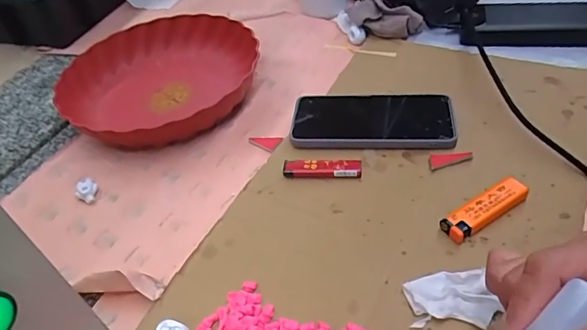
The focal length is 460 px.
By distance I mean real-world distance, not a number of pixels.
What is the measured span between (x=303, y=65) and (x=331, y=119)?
0.457 ft

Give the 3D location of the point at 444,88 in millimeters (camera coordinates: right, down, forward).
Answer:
(163, -83, 501)

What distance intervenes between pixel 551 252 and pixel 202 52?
0.505 meters

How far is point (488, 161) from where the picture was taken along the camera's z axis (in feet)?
1.421

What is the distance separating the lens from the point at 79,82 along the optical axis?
59.9cm

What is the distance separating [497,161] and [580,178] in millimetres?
69

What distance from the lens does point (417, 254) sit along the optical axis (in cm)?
37.2

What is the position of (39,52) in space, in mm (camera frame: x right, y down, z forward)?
(-395, -174, 718)

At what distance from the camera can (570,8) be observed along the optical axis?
578 mm

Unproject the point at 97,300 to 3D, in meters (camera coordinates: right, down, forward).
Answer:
(-0.164, 0.113, 0.387)

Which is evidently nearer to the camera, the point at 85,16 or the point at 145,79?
the point at 145,79

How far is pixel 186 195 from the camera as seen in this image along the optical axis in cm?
45.9

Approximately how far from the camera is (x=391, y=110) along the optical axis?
19.36 inches

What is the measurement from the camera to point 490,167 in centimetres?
42.9

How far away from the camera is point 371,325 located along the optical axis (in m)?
0.337

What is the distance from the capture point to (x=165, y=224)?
43.6 cm

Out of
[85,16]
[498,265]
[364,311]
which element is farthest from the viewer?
[85,16]

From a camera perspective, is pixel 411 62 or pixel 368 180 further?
pixel 411 62

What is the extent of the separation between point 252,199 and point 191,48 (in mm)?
287

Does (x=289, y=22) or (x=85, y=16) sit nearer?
(x=289, y=22)

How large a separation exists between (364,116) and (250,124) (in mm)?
127

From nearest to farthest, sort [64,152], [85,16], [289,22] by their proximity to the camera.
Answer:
[64,152], [289,22], [85,16]

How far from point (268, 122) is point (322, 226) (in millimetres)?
161
